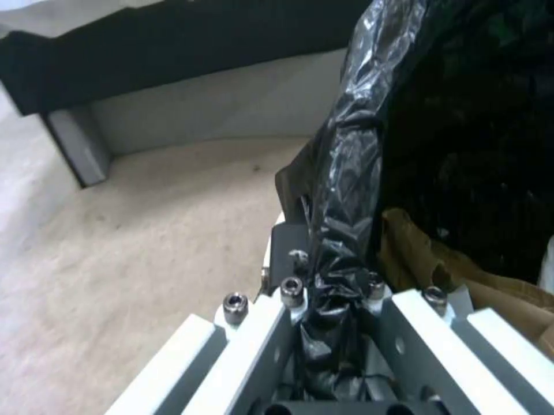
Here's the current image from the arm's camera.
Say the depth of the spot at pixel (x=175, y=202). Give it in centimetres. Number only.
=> 68
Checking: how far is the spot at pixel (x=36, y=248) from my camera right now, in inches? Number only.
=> 26
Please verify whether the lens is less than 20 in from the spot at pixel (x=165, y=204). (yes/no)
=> No.
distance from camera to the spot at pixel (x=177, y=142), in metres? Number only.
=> 0.84
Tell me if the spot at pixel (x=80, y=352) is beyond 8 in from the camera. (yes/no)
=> Yes.
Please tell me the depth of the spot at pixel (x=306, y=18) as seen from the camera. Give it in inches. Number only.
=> 23
